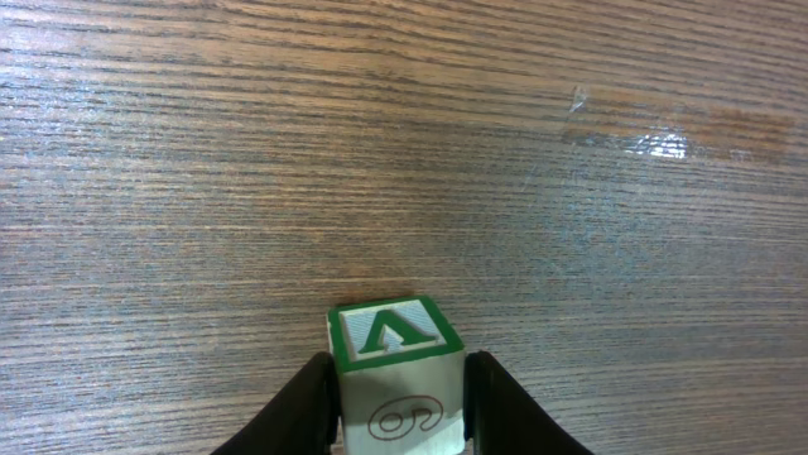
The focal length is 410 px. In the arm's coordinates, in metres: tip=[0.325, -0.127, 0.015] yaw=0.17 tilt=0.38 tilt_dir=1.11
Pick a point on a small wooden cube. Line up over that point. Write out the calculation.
Small wooden cube: at (393, 340)
Where the gripper would land: (401, 373)
Gap right in the picture ≈ -0.002 m
Gap up in the picture ≈ 0.006 m
Picture right, in the arm's axes = (cos(yaw), sin(yaw)) = (cos(0.17), sin(0.17)) = (0.986, 0.169)
Picture up, in the arm's axes = (-sin(yaw), cos(yaw)) = (-0.169, 0.986)
Move = gap right × picture right + gap up × picture up = -0.002 × (0.986, 0.169) + 0.006 × (-0.169, 0.986) = (-0.003, 0.006) m
Target = tip + move = (0.325, -0.127) + (-0.003, 0.006) = (0.322, -0.121) m
Distance to move = √((-0.003)² + 0.006²) = 0.007 m
Lined up before moving (within 0.02 m)? 0.007 < 0.02, so yes
